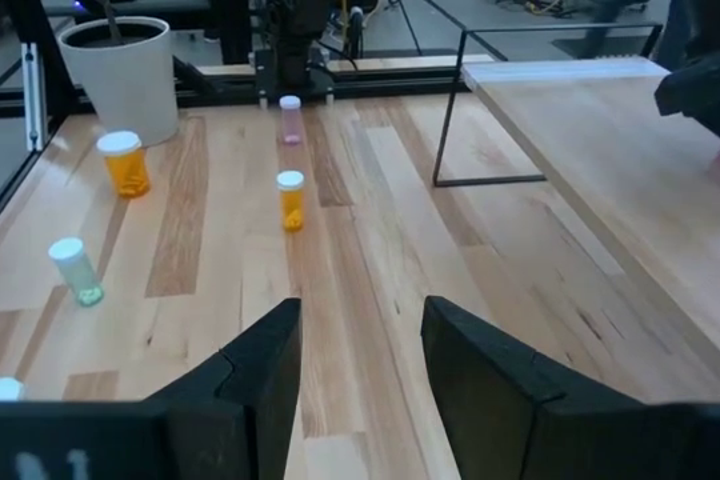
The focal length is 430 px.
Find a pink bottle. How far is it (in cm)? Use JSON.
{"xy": [288, 102], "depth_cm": 57.0}
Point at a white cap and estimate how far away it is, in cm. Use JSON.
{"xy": [118, 144], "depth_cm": 47.6}
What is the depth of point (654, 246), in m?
0.23
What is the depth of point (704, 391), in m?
0.33
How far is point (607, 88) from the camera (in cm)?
39.2
